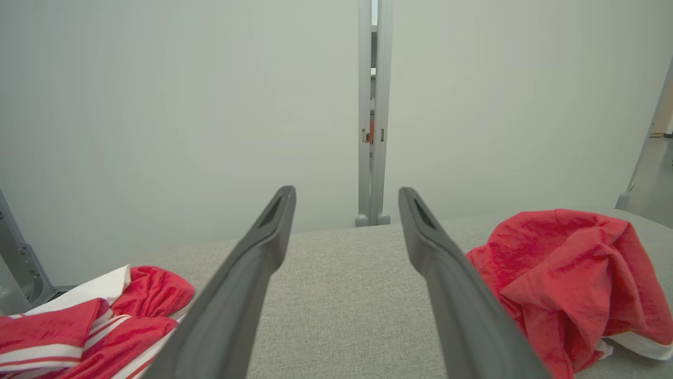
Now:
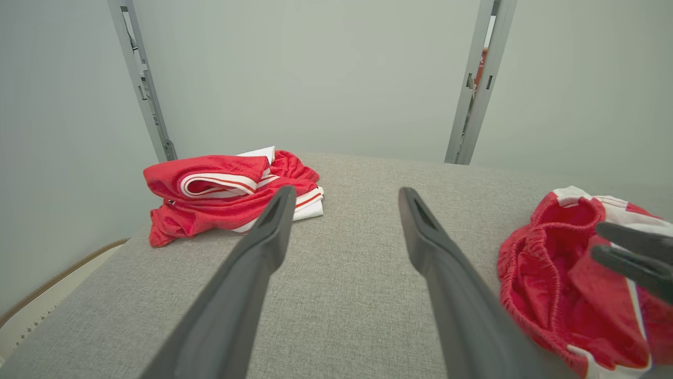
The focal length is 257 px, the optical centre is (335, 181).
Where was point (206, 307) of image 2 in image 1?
on the gripper
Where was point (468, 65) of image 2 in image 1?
[360, 121]
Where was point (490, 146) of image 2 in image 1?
[397, 193]
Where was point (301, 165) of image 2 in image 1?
[168, 281]
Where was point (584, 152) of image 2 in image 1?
[477, 184]
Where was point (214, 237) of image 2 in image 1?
out of view
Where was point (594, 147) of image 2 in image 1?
[484, 178]
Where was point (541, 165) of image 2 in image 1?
[445, 202]
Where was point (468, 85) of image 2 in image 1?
[363, 140]
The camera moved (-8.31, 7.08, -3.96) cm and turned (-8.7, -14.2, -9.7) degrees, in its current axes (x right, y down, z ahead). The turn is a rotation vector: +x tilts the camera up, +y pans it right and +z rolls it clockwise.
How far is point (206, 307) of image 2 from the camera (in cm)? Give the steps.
In image 1: it moves with the camera, so can't triangulate
Depth ≈ 5.9 cm
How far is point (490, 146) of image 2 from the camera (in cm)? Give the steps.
In image 1: (397, 193)
Lens distortion: small
Corrected for the turn = (397, 193) rotated by (8.7, 14.2, 9.7) degrees = (470, 170)
Disparity in y = 170 − 146 = 24 px
Pixels from centre = 170 − 181 = -11 px
Depth = (focal length × move down − pixels from centre × move ahead) ÷ disparity = (257 × 7.08 − (-11) × (-3.96)) ÷ 24 = (1819.56 − 43.56) ÷ 24 = 1776 ÷ 24 = 74.0 cm
